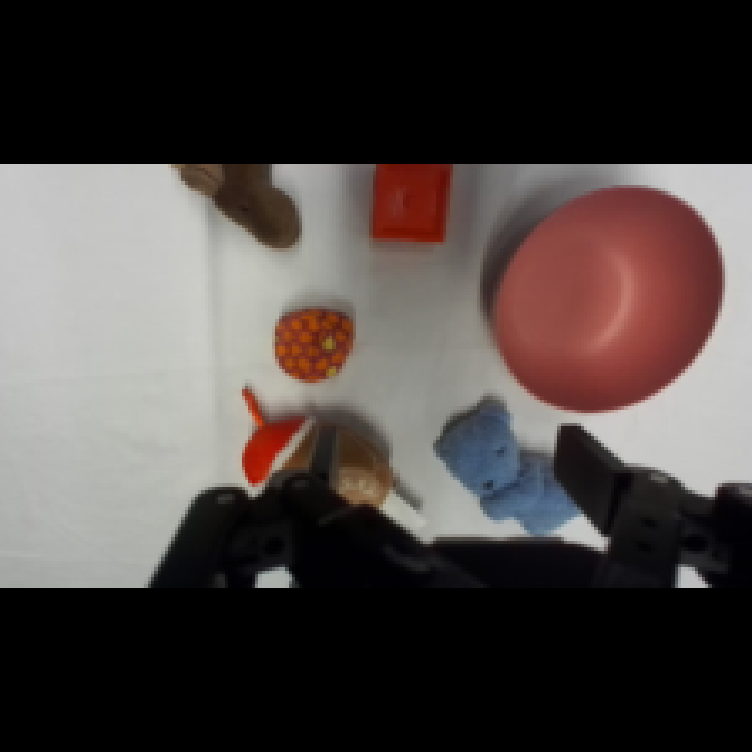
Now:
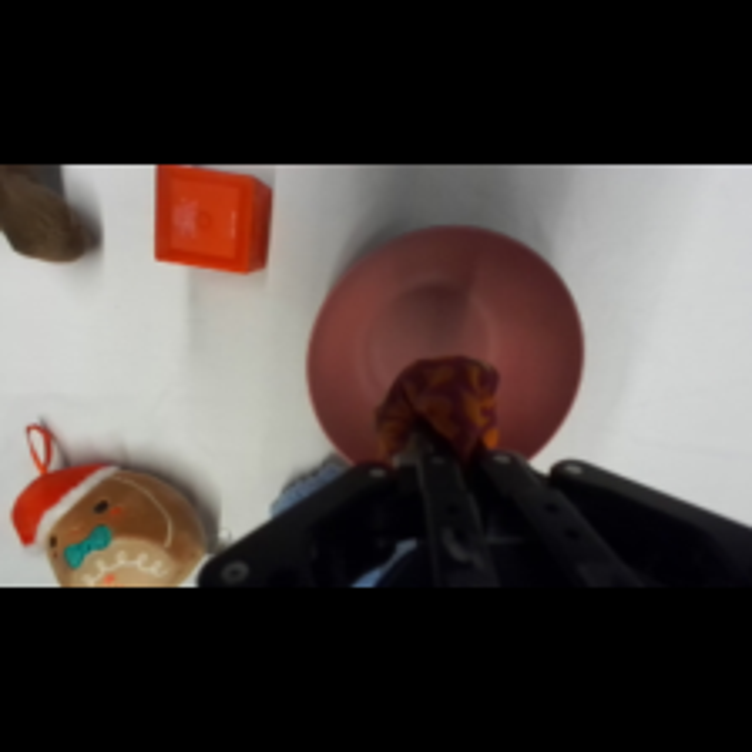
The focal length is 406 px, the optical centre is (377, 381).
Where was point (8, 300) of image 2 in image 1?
[226, 287]
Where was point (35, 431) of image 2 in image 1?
[244, 394]
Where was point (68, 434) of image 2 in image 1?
[268, 397]
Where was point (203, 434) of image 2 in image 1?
[378, 387]
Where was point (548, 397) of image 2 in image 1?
[688, 323]
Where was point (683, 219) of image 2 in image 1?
out of view
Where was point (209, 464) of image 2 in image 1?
[383, 413]
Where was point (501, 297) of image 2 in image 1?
[637, 244]
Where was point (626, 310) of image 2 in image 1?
[739, 247]
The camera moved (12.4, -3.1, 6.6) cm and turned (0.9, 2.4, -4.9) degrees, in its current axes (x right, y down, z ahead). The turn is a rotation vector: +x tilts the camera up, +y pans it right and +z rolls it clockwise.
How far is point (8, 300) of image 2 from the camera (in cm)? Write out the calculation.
Same point in image 1: (226, 287)
Lens distortion: small
Corrected for the turn = (226, 287) rotated by (-0.9, -2.4, 4.9) degrees = (215, 279)
Parallax in x = 215 - 8 = 207 px
Pixels from centre = 215 - 377 = -162 px
Depth = (focal length * move right - pixels from centre * move ahead) / parallax = (406 * 12.4 - (-162) * 6.6) / 207 = (5034.4 - (-1069.2)) / 207 = 6103.6 / 207 = 29.5 cm
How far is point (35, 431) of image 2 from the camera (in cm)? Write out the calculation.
Same point in image 1: (244, 394)
Lens distortion: small
Corrected for the turn = (244, 394) rotated by (-0.9, -2.4, 4.9) degrees = (224, 388)
Parallax in x = 224 - 35 = 189 px
Pixels from centre = 224 - 377 = -153 px
Depth = (focal length * move right - pixels from centre * move ahead) / parallax = (406 * 12.4 - (-153) * 6.6) / 189 = (5034.4 - (-1009.8)) / 189 = 6044.2 / 189 = 32.0 cm
